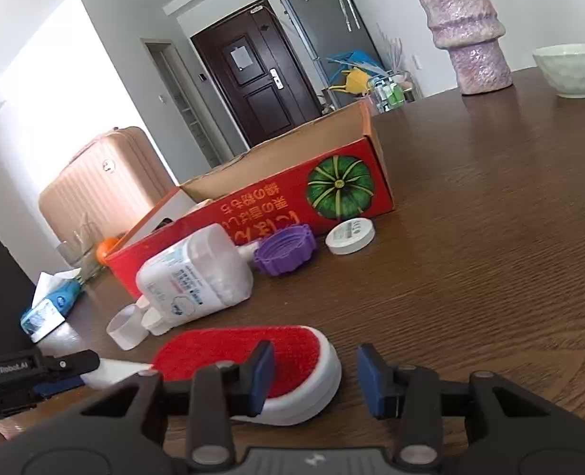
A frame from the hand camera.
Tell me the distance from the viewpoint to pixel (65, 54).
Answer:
Roughly 91.6in from the viewpoint.
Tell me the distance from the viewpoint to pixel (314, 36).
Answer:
Roughly 104.8in from the viewpoint.
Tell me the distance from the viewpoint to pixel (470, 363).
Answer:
Roughly 5.4in from the viewpoint.
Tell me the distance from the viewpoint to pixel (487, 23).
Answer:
Roughly 17.0in from the viewpoint.
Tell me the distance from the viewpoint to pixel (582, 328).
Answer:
Roughly 4.5in from the viewpoint.
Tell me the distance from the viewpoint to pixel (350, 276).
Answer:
Roughly 9.5in from the viewpoint.
